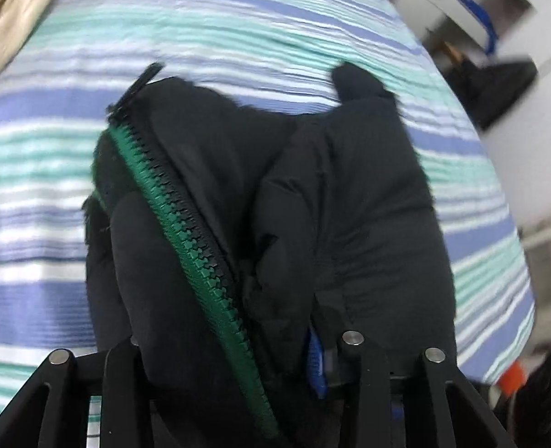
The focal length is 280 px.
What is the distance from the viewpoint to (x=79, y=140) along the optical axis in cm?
21.9

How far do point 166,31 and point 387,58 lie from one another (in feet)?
1.654

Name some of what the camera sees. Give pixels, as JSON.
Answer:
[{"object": "green zipper", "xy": [196, 258]}]

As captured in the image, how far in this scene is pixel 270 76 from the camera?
36.7cm

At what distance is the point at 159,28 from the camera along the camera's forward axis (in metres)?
0.315

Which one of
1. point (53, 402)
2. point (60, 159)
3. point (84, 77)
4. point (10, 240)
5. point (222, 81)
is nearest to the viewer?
point (53, 402)

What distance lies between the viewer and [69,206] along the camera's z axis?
19.9 centimetres

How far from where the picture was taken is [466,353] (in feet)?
1.133

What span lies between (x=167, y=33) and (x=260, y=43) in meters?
0.150

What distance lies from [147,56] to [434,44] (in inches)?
81.80

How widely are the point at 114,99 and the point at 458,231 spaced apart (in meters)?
0.554

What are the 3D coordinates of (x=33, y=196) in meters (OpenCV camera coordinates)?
(-0.216, -0.023, 0.183)

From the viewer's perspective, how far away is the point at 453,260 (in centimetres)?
39.5

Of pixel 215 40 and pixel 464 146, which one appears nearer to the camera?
pixel 215 40

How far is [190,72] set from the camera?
0.306 metres

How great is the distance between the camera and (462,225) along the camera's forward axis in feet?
1.454

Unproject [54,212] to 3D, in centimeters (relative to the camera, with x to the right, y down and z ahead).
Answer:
(-19.2, -0.8, 19.0)

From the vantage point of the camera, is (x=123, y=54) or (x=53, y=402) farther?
(x=123, y=54)
